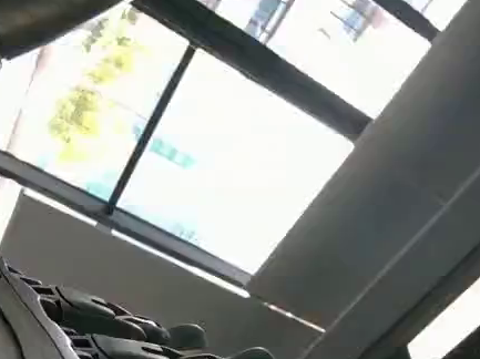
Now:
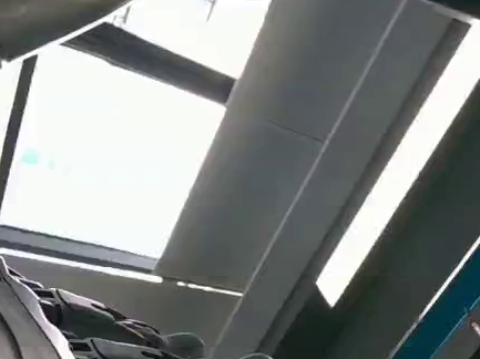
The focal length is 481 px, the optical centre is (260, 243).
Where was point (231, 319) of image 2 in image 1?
[306, 353]
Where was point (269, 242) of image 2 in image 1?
[364, 287]
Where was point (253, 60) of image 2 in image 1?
[395, 104]
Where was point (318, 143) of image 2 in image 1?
[441, 200]
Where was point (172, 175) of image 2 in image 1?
[285, 198]
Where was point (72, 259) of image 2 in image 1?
[172, 256]
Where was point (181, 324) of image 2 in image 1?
[255, 343]
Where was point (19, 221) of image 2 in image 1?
[134, 208]
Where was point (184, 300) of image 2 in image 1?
[263, 321]
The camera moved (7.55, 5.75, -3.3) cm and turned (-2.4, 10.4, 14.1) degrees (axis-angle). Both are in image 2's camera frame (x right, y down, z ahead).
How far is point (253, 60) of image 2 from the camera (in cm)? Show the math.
Match in image 1: (395, 104)
Lens distortion: small
With the camera's turn undone = (395, 104) rotated by (2.4, -10.4, -14.1) degrees = (267, 68)
Shift in x = 267 - 253 = 14 px
Pixels from centre = 267 - 260 = 7 px
Depth = (focal length * move right - pixels from centre * move ahead) / shift = (481 * 7.55 - 7 * (-3.3)) / 14 = (3631.55 - (-23.1)) / 14 = 3654.65 / 14 = 261.0 cm
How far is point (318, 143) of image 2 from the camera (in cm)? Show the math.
Match in image 1: (441, 200)
Lens distortion: small
With the camera's turn undone = (441, 200) rotated by (2.4, -10.4, -14.1) degrees = (331, 152)
Shift in x = 331 - 318 = 13 px
Pixels from centre = 331 - 260 = 71 px
Depth = (focal length * move right - pixels from centre * move ahead) / shift = (481 * 7.55 - 71 * (-3.3)) / 13 = (3631.55 - (-234.3)) / 13 = 3865.85 / 13 = 297.4 cm
